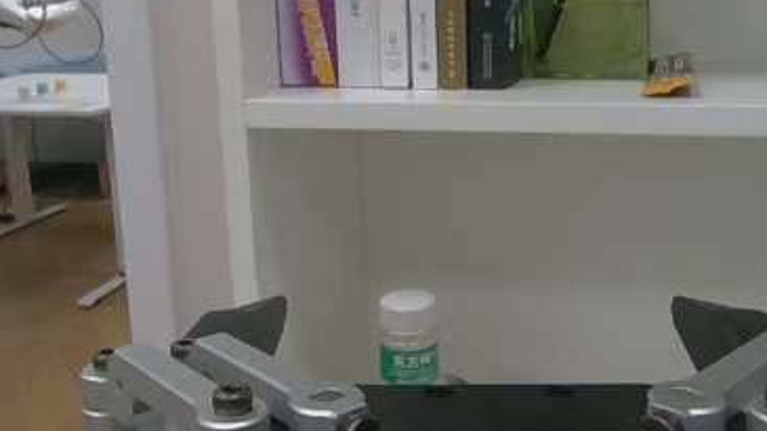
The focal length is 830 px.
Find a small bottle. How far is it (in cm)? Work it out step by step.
Position in the image: (408, 341)
Edges: (381, 336), (436, 336)
Size in pixels = 436 - 381 = 55 px
Actual size ~ 3.7 cm
Depth = focal length * actual size / size in pixels = 830 * 3.7 / 55 = 55.8 cm
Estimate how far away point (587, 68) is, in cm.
59.4
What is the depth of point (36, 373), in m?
2.488
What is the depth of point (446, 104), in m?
0.504
